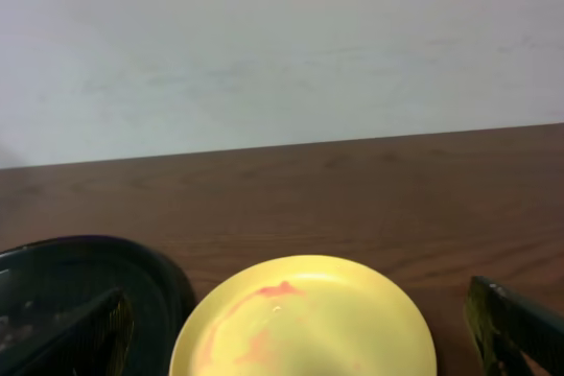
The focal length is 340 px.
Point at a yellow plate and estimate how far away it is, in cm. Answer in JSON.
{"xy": [308, 316], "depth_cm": 28.7}
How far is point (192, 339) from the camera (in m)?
0.267
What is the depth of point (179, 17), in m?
0.523
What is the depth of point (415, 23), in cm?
52.4
